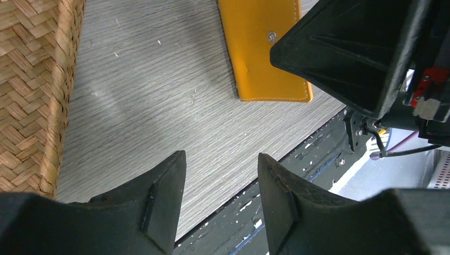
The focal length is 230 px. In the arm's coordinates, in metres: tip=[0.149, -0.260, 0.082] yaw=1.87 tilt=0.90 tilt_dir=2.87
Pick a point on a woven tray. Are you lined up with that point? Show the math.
Woven tray: pixel (40, 22)
Where the gripper would land if it went straight down: (177, 138)
Offset right in the picture ≈ -0.090 m
Offset up in the picture ≈ 0.083 m
Picture right, in the arm's axes = (cos(yaw), sin(yaw)) = (cos(1.87), sin(1.87)) = (-0.295, 0.956)
Picture up, in the arm's axes = (-sin(yaw), cos(yaw)) = (-0.956, -0.295)
Move = offset right * picture right + offset up * picture up = -0.090 * (-0.295, 0.956) + 0.083 * (-0.956, -0.295) = (-0.053, -0.111) m
New position = tip + move = (0.149, -0.260) + (-0.053, -0.111) = (0.096, -0.371) m
Distance to move = sqrt((-0.053)^2 + (-0.111)^2) = 0.123 m
Lined up (within 0.02 m)? 0.123 >= 0.02, so no
